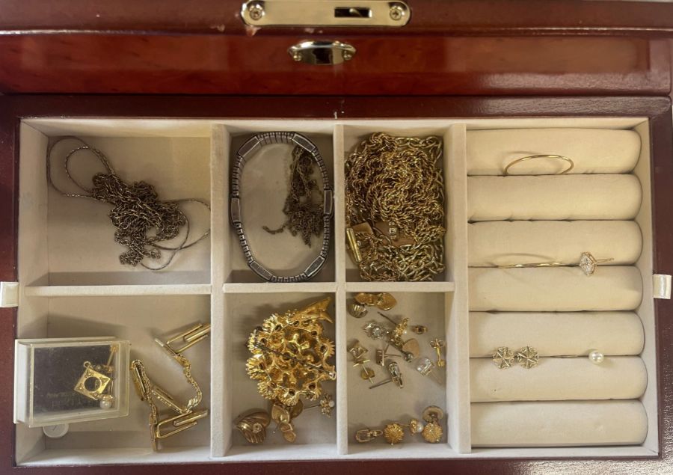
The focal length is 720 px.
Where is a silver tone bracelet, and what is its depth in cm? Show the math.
Pixel: (236, 202)
Opposite edges: (269, 132), (292, 281)
Size in the image = sqrt((292 - 269)^2 + (281 - 132)^2) = 151 px
True size: about 6.5 cm
Distance = focal length * true size / size in the image = 720 * 6.5 / 151 = 31.0 cm
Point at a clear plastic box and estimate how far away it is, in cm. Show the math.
Pixel: (69, 380)
Opposite edges: (14, 387), (128, 372)
Size in the image = sqrt((128 - 14)^2 + (387 - 372)^2) = 115 px
True size: about 4.6 cm
Distance = focal length * true size / size in the image = 720 * 4.6 / 115 = 28.8 cm
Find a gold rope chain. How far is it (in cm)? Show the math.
Pixel: (396, 207)
Opposite edges: (390, 135), (402, 279)
Size in the image = sqrt((402 - 390)^2 + (279 - 135)^2) = 144 px
True size: about 6.3 cm
Distance = focal length * true size / size in the image = 720 * 6.3 / 144 = 31.5 cm
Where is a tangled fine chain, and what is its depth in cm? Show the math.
Pixel: (131, 210)
Opposite edges: (51, 146), (181, 249)
Size in the image = sqrt((181 - 51)^2 + (249 - 146)^2) = 166 px
True size: about 7.2 cm
Distance = focal length * true size / size in the image = 720 * 7.2 / 166 = 31.2 cm
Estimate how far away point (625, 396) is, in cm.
30.7
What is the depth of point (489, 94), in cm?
28.6
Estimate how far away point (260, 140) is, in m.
0.307
